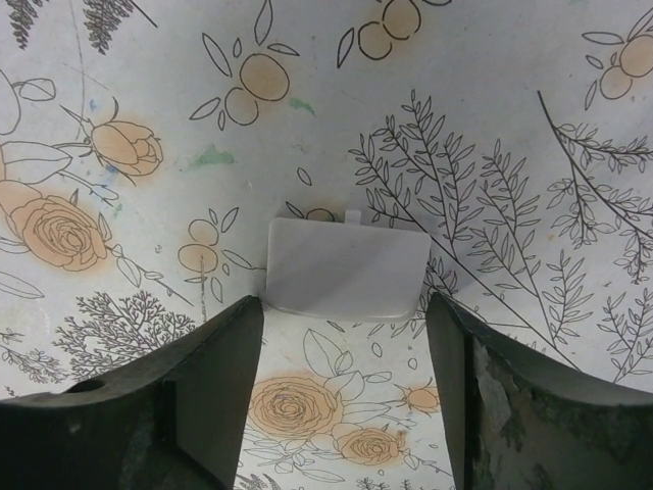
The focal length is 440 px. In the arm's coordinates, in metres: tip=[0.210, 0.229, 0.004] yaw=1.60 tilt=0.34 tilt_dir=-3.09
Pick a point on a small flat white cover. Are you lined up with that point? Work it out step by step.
Small flat white cover: pixel (348, 265)
Going straight down, the gripper lands at: (343, 304)
Error right in the image ~ 0.002 m
Error up in the image ~ 0.019 m
Image right, in the arm's axes = (cos(yaw), sin(yaw)) = (cos(1.60), sin(1.60)) = (-0.029, 1.000)
Image up, in the arm's axes = (-sin(yaw), cos(yaw)) = (-1.000, -0.029)
Move = error right * image right + error up * image up = 0.002 * (-0.029, 1.000) + 0.019 * (-1.000, -0.029) = (-0.019, 0.001) m
Target = tip + move = (0.210, 0.229) + (-0.019, 0.001) = (0.191, 0.230) m
Length of the move = sqrt((-0.019)**2 + 0.001**2) = 0.019 m
Lined up (within 0.02 m)? 0.019 < 0.02, so yes
